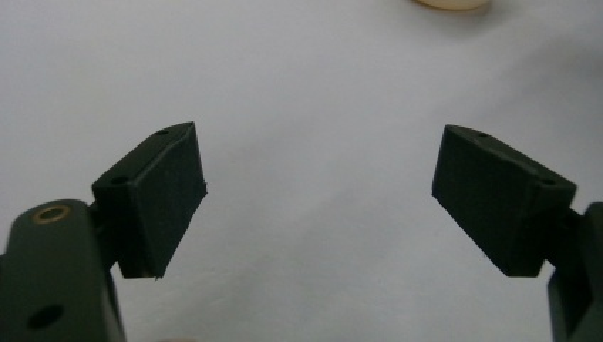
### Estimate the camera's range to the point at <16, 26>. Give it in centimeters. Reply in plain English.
Relative to the camera, the point at <16, 26> sits at a depth of 23.9 cm.

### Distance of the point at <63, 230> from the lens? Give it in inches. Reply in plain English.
The point at <63, 230> sits 2.4 in from the camera.

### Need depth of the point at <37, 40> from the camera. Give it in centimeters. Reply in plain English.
The point at <37, 40> appears at a camera distance of 23.1 cm.

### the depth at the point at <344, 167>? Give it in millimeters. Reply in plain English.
The point at <344, 167> is at a depth of 184 mm.

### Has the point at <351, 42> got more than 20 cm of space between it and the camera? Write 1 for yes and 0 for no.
1

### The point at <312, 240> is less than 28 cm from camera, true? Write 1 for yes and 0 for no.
1

